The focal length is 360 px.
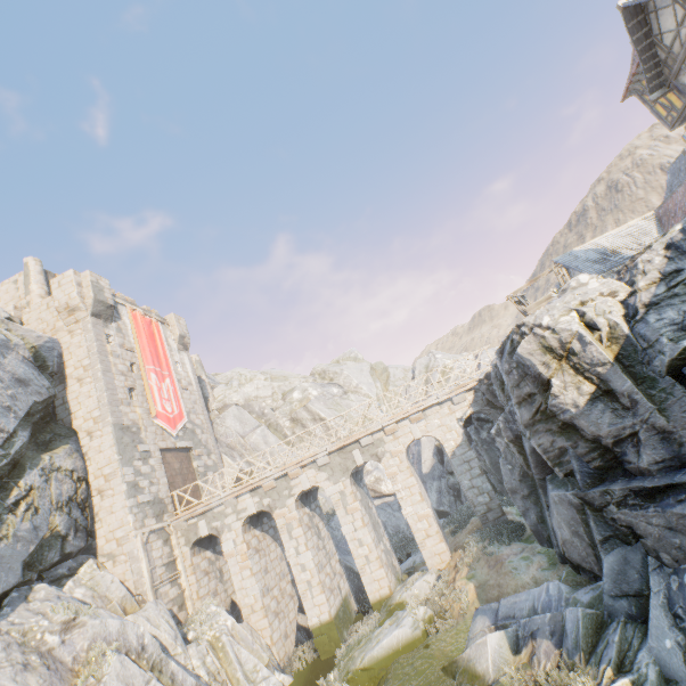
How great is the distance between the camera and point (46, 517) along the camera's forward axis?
46.4 feet

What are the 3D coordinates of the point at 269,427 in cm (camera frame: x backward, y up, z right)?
(-3470, -808, -695)

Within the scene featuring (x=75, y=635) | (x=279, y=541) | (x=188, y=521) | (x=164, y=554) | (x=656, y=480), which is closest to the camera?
(x=656, y=480)

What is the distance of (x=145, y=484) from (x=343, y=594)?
1162 cm

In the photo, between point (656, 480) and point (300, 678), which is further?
point (300, 678)

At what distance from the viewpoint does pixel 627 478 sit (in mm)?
8276

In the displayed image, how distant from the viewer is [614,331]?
26.6 ft

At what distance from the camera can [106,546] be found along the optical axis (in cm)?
1690

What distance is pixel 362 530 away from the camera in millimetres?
16995

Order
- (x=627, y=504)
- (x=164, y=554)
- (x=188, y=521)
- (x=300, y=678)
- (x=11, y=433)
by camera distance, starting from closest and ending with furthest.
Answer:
(x=627, y=504) < (x=11, y=433) < (x=300, y=678) < (x=164, y=554) < (x=188, y=521)

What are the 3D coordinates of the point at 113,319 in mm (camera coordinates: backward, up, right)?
(-22373, 1406, -13909)

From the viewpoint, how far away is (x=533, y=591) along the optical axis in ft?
34.4

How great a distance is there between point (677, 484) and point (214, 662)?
17.5 meters

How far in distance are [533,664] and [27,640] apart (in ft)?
46.1

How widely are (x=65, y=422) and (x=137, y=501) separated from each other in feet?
19.3

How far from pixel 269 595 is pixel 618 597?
15409 mm

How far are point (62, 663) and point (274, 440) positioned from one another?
21702 millimetres

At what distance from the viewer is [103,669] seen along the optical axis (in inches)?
429

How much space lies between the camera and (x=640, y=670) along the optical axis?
683 centimetres

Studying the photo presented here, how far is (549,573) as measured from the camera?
11076 millimetres

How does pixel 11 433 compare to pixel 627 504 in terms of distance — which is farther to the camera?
pixel 11 433

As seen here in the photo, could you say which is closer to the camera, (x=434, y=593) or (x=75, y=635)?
(x=75, y=635)

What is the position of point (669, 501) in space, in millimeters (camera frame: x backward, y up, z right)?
(-7247, -3223, 6619)
